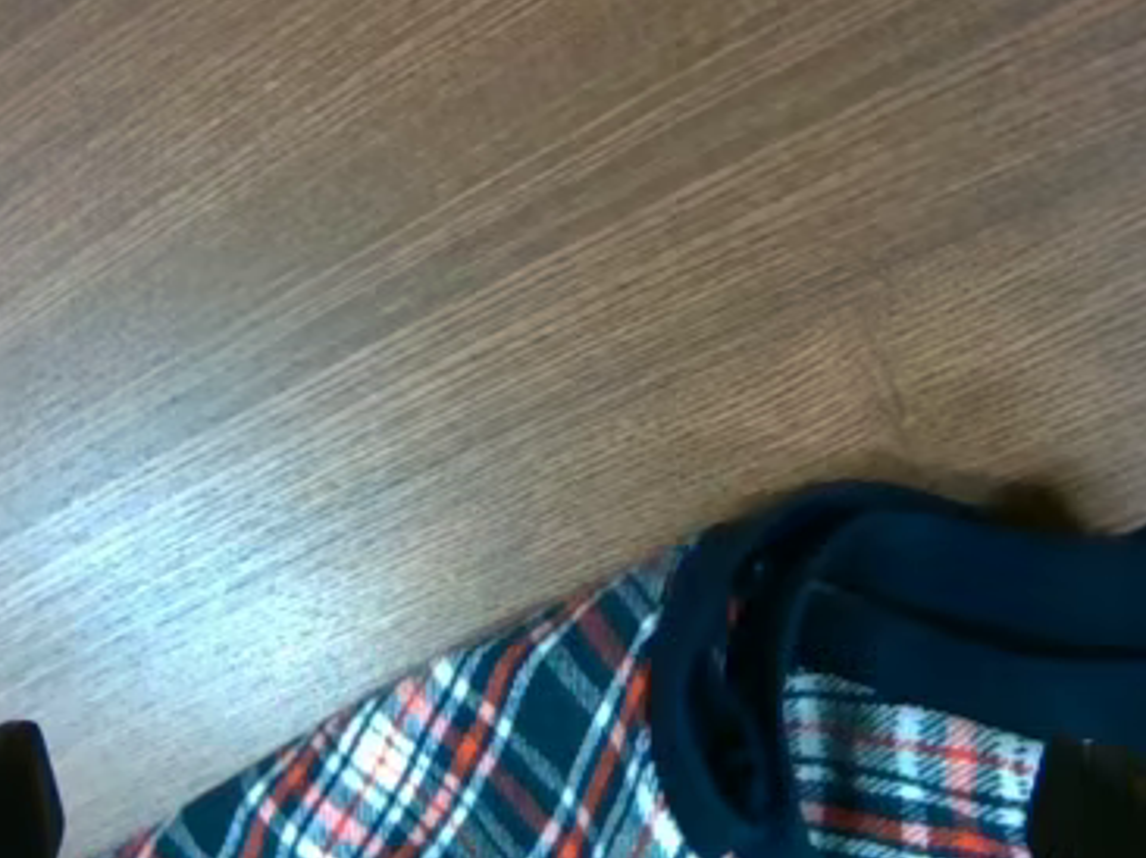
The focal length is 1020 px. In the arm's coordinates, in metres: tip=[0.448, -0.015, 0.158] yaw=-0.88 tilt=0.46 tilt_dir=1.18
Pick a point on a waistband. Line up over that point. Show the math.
Waistband: pixel (1047, 596)
Spot straight below the gripper: (704, 546)
Offset right in the image ≈ 0.069 m
Offset up in the image ≈ -0.006 m
Image right, in the arm's axes = (cos(yaw), sin(yaw)) = (cos(-0.88), sin(-0.88)) = (0.637, -0.771)
Image up, in the arm's axes = (-sin(yaw), cos(yaw)) = (0.771, 0.637)
Move = offset right * image right + offset up * image up = 0.069 * (0.637, -0.771) + (-0.006) * (0.771, 0.637) = (0.039, -0.057) m
Goal = tip + move = (0.448, -0.015) + (0.039, -0.057) = (0.487, -0.072) m
Distance to move = sqrt(0.039^2 + (-0.057)^2) = 0.069 m
Lined up to begin with (within 0.02 m)? 0.069 >= 0.02, so no
